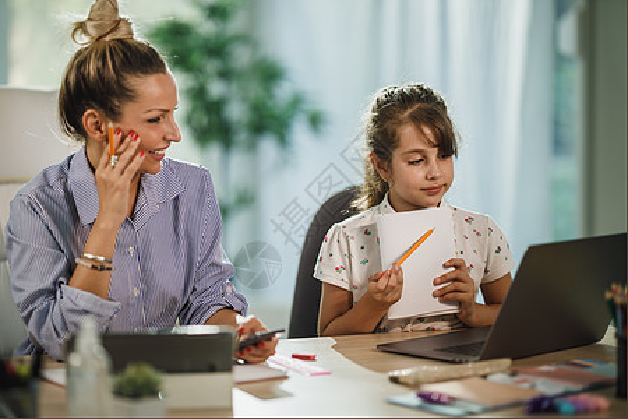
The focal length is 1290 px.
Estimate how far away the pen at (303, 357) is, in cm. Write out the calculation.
Edges: (291, 356), (316, 357)
Actual size parallel to the image plane ≈ 4.3 cm
Apparent size = sqrt((316 - 291)^2 + (357 - 356)^2) = 25 px
Distance from the camera = focal length * actual size / apparent size = 1290 * 4.3 / 25 = 221.9 cm
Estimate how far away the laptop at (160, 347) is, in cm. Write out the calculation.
Edges: (106, 352), (236, 349)
Actual size parallel to the image plane ≈ 19.1 cm
Apparent size = sqrt((236 - 106)^2 + (352 - 349)^2) = 130 px
Distance from the camera = focal length * actual size / apparent size = 1290 * 19.1 / 130 = 189.5 cm
